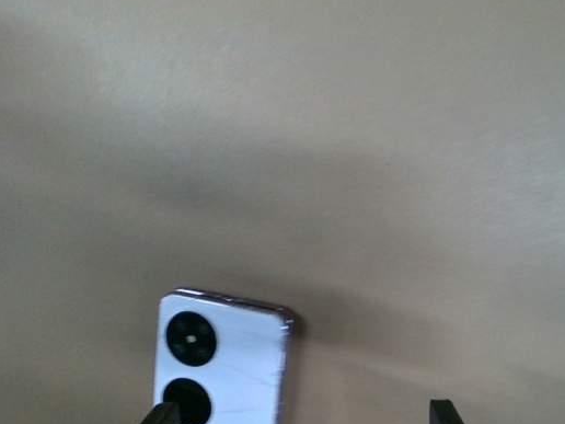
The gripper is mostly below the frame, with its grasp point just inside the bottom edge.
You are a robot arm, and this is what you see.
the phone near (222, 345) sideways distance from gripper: Left 4.9cm.
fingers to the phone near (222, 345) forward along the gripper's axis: 6.9cm.
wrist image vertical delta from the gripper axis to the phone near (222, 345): Up 0.2cm.
